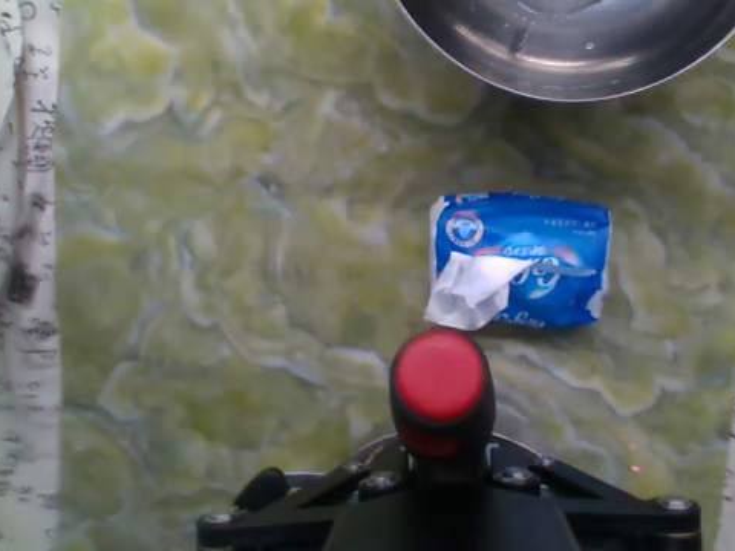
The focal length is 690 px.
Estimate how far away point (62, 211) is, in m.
0.607
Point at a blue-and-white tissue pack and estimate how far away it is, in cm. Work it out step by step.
Location: (519, 245)
Opposite edges: (430, 258), (607, 267)
Span in the image = √((607 - 430)² + (267 - 258)²) = 177 px
Physical span ≈ 14.2 cm
Depth = focal length · physical span / span in the image = 690 · 14.2 / 177 = 55.4 cm
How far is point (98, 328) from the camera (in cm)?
62.0
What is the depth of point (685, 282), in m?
0.591
